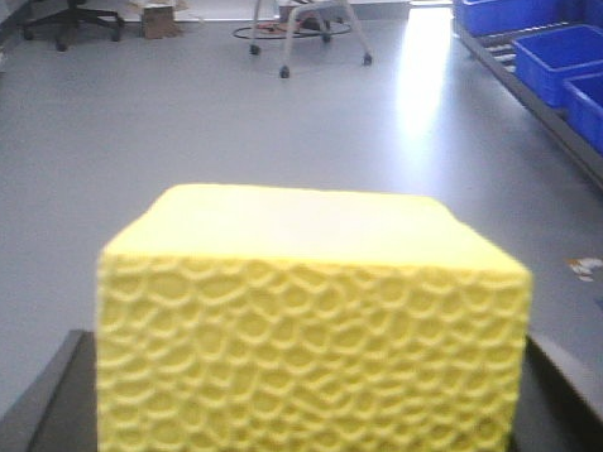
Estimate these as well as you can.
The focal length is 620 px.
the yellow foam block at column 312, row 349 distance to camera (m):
0.08
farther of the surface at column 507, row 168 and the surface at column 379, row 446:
surface at column 507, row 168
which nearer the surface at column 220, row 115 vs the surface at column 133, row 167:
surface at column 133, row 167
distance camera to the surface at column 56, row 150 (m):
2.61
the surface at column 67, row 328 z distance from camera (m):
1.68
